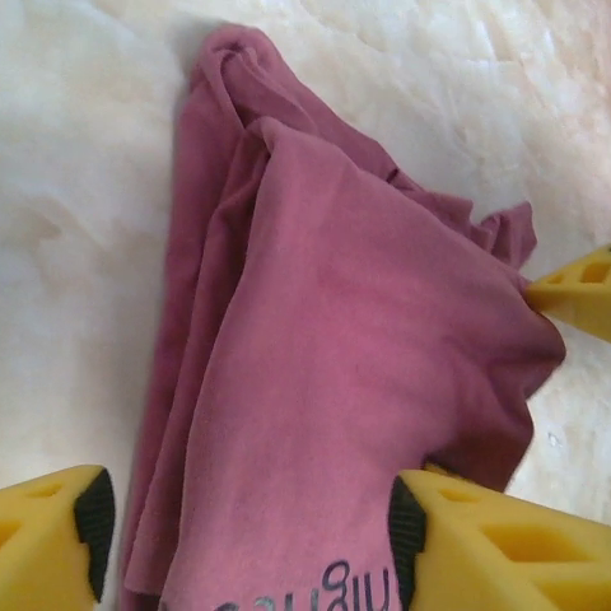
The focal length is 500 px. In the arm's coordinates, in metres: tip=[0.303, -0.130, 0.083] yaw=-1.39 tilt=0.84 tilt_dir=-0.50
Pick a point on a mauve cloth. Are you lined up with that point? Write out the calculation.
Mauve cloth: at (350, 340)
Spot straight below the gripper: (115, 454)
Gap right in the image: about 0.067 m
Gap up in the image: about 0.037 m
Image right, in the arm's axes = (cos(yaw), sin(yaw)) = (cos(-1.39), sin(-1.39)) = (0.180, -0.984)
Image up, in the arm's axes = (-sin(yaw), cos(yaw)) = (0.984, 0.180)
Move = gap right * image right + gap up * image up = 0.067 * (0.180, -0.984) + 0.037 * (0.984, 0.180) = (0.048, -0.059) m
New position = tip + move = (0.303, -0.130) + (0.048, -0.059) = (0.351, -0.189) m
Distance to move = sqrt(0.048^2 + (-0.059)^2) = 0.076 m
Lined up (within 0.02 m)? 0.076 >= 0.02, so no
